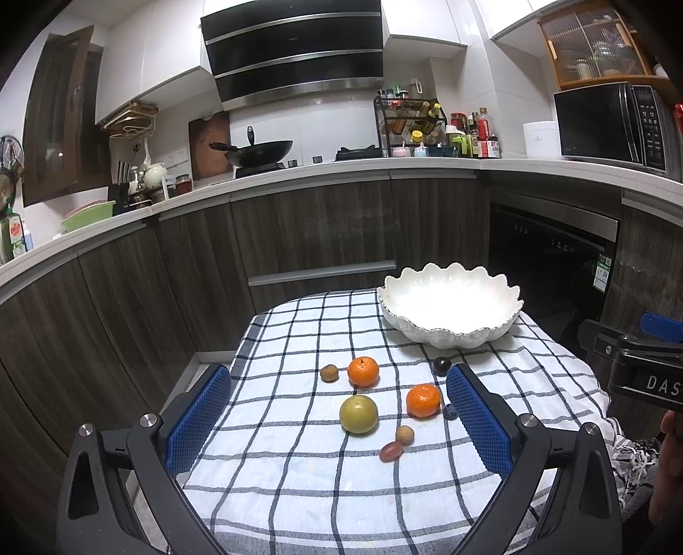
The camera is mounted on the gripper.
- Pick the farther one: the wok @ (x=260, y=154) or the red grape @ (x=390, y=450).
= wok
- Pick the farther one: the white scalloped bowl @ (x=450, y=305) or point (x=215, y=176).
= point (x=215, y=176)
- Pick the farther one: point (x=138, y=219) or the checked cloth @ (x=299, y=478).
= point (x=138, y=219)
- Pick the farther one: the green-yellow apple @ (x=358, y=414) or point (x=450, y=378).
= green-yellow apple @ (x=358, y=414)
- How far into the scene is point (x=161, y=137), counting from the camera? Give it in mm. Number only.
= 1145
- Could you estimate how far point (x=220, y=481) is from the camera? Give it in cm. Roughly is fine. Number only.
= 22
